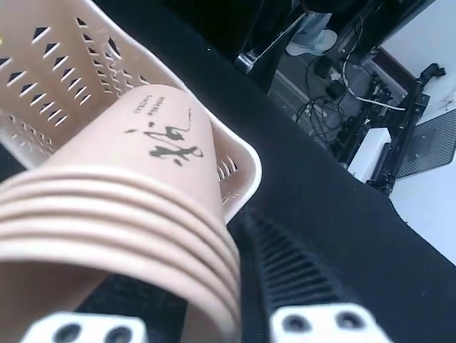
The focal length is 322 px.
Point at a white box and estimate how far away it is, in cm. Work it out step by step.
Position in the image: (372, 153)
Edges: (360, 147), (378, 157)
Apparent span = √((378 − 360)² + (157 − 147)²) = 21 px
Real span ≈ 5.7 cm
Distance from the camera = focal length × real span ÷ apparent span = 322 × 5.7 ÷ 21 = 87.4 cm
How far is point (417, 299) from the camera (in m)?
0.388
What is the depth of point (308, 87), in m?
0.960
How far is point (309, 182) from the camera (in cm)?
37.4
